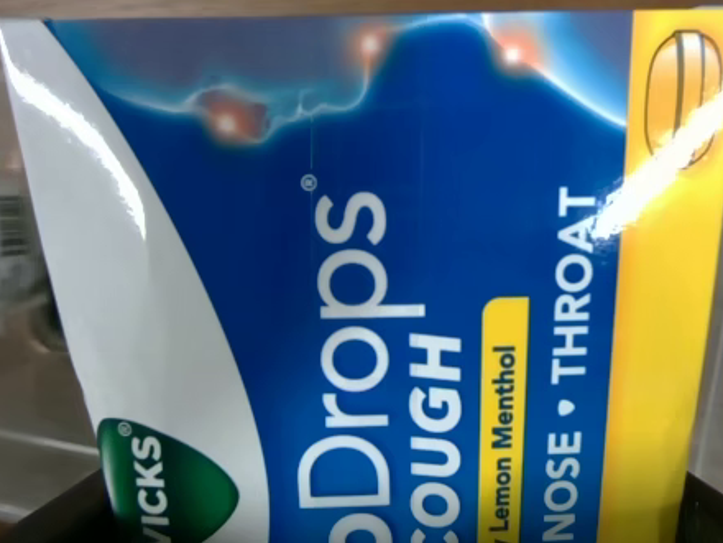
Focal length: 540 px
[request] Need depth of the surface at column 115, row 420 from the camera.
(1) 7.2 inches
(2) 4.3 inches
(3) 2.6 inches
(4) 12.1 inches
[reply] 3
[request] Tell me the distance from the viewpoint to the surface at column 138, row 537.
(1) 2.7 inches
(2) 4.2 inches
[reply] 1
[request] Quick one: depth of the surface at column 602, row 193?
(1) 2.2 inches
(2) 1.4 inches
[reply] 1
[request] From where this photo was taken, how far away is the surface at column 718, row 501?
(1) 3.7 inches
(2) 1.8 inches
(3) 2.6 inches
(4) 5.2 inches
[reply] 3
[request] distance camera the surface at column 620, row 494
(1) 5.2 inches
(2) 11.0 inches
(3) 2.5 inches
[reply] 3
